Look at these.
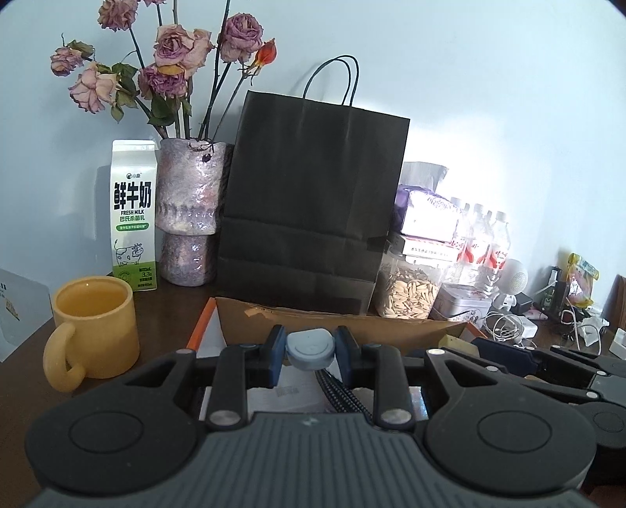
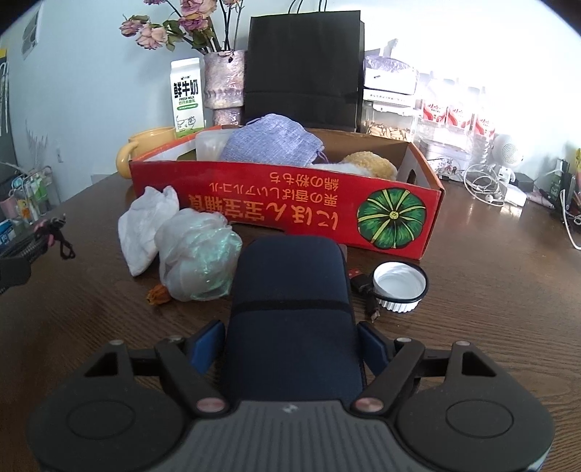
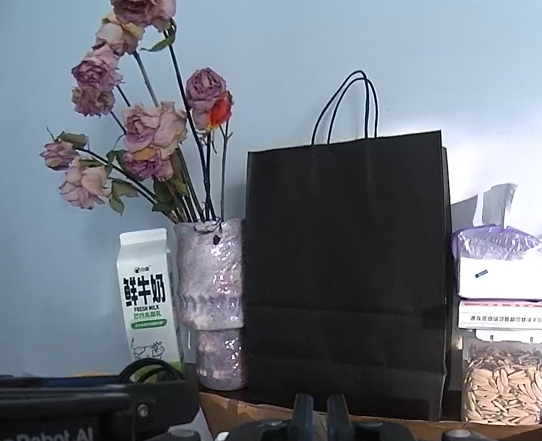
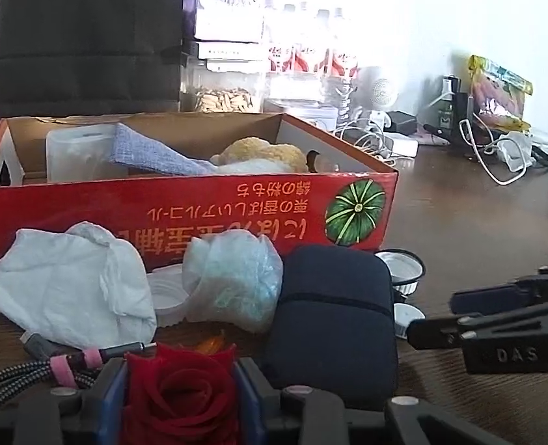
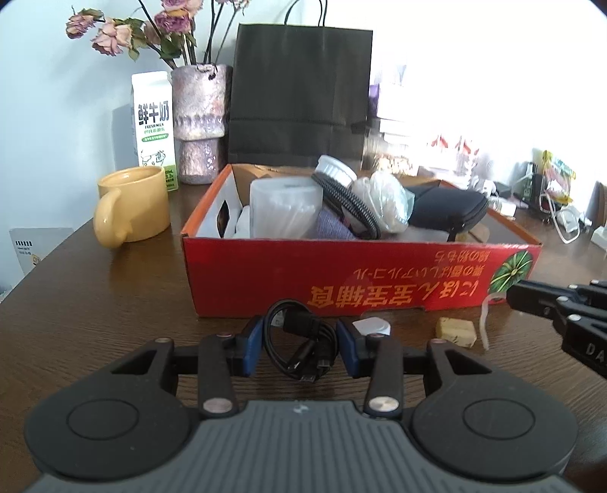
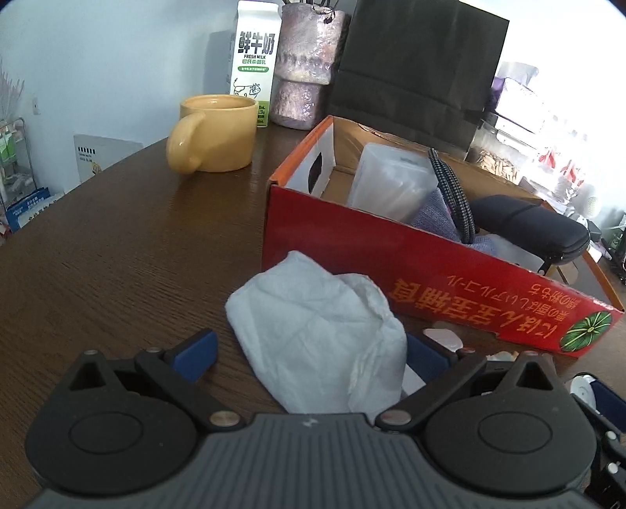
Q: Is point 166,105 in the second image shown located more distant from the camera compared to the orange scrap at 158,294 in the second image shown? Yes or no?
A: Yes.
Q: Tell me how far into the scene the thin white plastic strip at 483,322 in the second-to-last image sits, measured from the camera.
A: 20.9 cm.
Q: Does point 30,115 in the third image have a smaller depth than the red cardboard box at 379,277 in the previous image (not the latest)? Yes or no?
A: No.
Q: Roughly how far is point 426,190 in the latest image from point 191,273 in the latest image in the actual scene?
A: 18.7 cm.
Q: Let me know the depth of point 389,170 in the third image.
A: 43.4 cm.
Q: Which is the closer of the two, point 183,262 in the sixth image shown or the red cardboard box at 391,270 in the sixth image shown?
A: The red cardboard box at 391,270 in the sixth image shown.
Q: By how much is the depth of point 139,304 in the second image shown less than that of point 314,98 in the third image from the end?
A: 61.8 cm.
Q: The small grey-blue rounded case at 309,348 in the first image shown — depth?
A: 12.2 cm.
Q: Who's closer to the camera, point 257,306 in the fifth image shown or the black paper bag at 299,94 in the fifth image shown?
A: Point 257,306 in the fifth image shown.
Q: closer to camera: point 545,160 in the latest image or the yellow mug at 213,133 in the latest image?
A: The yellow mug at 213,133 in the latest image.
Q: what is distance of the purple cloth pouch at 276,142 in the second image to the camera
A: 29.9 cm.
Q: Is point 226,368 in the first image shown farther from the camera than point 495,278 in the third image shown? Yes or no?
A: No.
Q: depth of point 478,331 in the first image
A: 32.5 cm.
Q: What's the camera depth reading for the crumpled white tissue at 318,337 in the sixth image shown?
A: 12.5 cm.
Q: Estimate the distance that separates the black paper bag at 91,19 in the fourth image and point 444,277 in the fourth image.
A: 53.1 cm.
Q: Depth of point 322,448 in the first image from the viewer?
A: 4.9 cm.
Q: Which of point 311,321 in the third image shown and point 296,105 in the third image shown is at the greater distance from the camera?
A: Point 296,105 in the third image shown.
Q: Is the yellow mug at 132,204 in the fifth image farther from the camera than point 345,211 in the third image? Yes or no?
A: No.
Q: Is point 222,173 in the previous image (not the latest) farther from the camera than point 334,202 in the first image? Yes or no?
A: No.
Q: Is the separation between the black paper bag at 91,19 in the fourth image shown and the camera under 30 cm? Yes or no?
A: No.
